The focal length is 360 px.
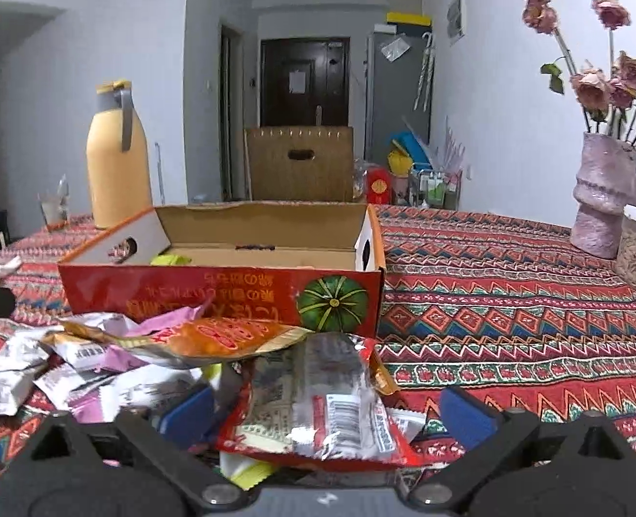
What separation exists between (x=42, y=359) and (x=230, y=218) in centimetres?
32.5

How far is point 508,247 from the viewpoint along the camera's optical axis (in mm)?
563

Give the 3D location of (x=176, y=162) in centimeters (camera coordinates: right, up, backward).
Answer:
(-116.1, 81.7, -276.5)

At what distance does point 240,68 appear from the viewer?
3.788m

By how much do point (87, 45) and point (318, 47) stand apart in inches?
116.33

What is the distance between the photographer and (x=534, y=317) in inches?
13.53

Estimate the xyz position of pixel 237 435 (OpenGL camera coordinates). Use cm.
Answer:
(-3.7, -7.8, -14.5)

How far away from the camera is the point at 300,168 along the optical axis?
1.276 meters

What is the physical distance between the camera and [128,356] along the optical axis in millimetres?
240

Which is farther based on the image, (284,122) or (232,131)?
(284,122)

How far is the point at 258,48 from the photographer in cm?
432.4

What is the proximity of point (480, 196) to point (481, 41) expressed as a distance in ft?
2.856

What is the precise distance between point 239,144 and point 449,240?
399.2 cm

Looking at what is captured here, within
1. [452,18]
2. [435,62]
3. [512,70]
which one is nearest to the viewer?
[512,70]

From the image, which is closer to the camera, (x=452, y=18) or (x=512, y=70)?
(x=512, y=70)

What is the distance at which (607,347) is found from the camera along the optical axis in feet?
0.925

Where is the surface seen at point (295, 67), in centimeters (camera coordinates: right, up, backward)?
(-32.2, 261.2, -443.2)

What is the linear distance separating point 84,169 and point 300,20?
325.9cm

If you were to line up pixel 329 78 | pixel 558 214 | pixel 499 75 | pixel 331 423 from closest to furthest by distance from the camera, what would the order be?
pixel 331 423 < pixel 558 214 < pixel 499 75 < pixel 329 78

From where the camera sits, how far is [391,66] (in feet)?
9.021

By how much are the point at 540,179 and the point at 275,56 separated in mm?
4360

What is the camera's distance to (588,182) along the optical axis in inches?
21.26
